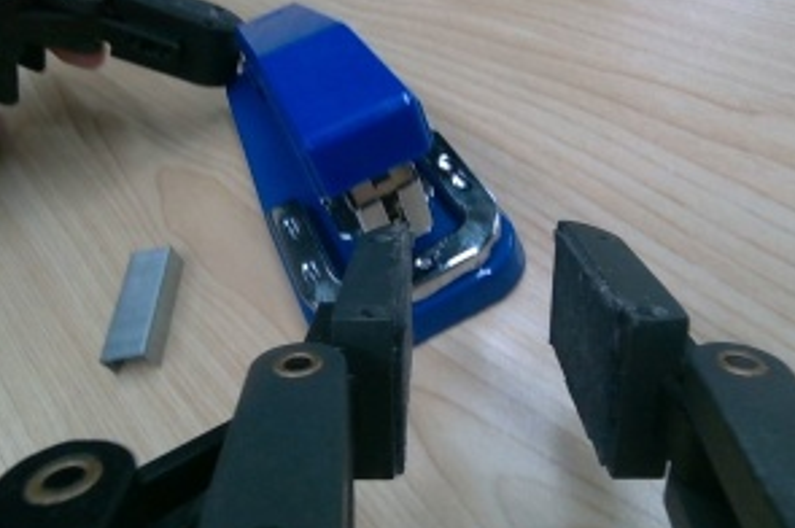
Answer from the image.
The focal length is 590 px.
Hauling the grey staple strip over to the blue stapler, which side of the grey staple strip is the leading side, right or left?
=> Right
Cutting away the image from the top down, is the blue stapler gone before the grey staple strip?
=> Yes
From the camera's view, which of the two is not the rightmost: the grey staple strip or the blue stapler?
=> The grey staple strip
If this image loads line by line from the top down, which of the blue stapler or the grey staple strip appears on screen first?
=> The blue stapler
